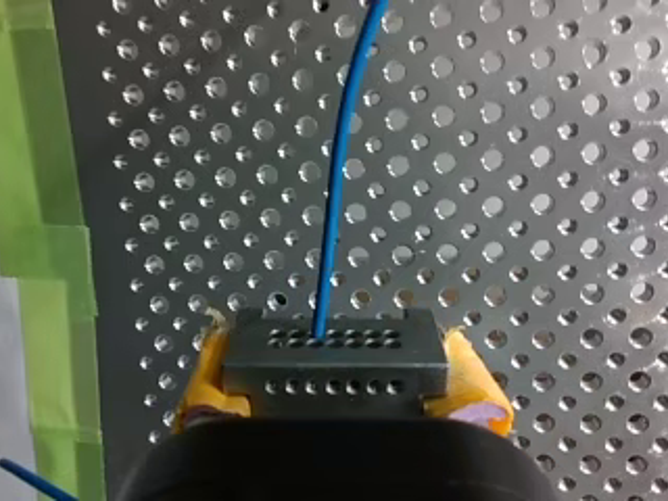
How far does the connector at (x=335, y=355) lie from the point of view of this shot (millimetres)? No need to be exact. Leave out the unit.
123
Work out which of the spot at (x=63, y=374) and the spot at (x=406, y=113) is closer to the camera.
spot at (x=406, y=113)
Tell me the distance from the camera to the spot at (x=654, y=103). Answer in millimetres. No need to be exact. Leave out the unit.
260
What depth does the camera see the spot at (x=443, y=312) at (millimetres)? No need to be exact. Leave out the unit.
286
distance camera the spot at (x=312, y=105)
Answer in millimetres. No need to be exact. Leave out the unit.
280
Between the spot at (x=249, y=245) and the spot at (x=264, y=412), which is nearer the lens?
spot at (x=264, y=412)
